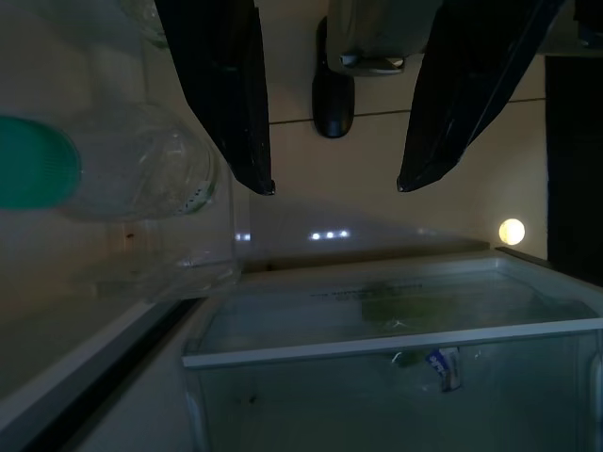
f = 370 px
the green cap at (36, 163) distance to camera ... 0.13 meters.
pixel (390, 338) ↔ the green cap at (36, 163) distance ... 0.37 meters.
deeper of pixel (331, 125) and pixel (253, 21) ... Pixel (331, 125).
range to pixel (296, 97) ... 0.66 meters.
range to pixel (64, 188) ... 0.14 meters.
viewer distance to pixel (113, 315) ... 0.23 meters.
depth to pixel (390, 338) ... 0.41 meters.
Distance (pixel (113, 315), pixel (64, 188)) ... 0.12 meters.
